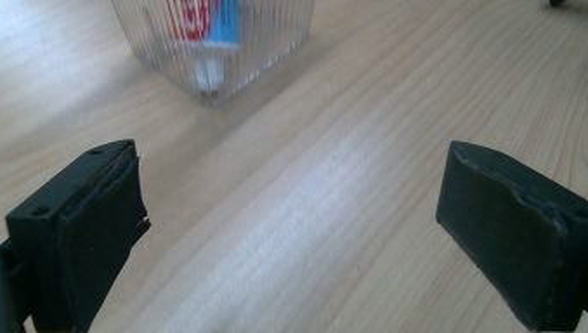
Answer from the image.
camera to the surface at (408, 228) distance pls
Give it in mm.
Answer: 190 millimetres
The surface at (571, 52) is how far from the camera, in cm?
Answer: 27.5 centimetres
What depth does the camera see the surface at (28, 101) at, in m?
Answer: 0.218 metres
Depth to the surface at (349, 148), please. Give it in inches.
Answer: 8.5 inches
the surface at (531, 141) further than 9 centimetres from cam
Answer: Yes
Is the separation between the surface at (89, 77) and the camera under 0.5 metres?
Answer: Yes
